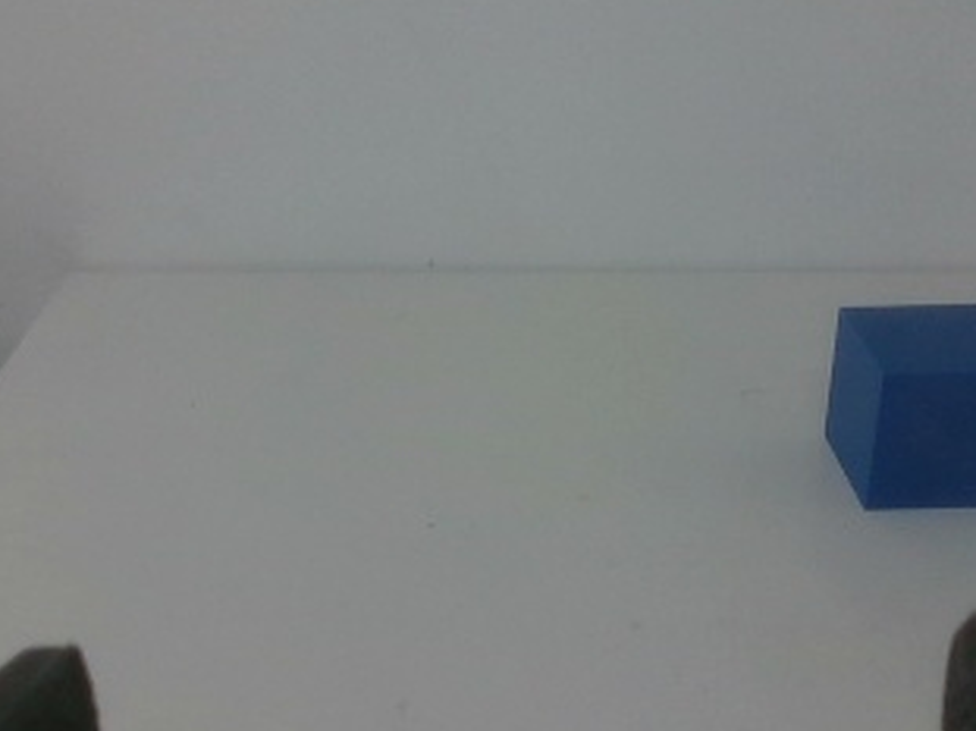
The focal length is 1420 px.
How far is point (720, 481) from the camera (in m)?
0.485
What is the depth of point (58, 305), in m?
0.629
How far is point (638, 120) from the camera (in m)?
0.617
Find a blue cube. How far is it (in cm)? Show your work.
Location: (933, 406)
Endpoints: (935, 305), (935, 506)
Apparent span = 506 - 305 = 201 px
Actual span ≈ 6.8 cm
Depth = focal length * actual span / apparent span = 1420 * 6.8 / 201 = 48.0 cm
